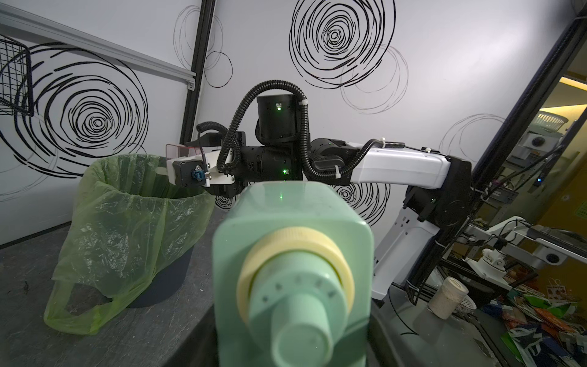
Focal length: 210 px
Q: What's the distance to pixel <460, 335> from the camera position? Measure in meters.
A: The depth is 0.662 m.
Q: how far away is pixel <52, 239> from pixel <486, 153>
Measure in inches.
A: ~46.1 in
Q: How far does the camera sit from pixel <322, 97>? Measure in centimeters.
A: Its depth is about 69.6 cm.
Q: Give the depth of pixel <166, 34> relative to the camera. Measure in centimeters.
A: Looks like 62.1 cm.
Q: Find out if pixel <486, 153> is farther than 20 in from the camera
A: Yes
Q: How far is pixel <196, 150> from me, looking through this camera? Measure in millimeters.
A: Approximately 342 mm.
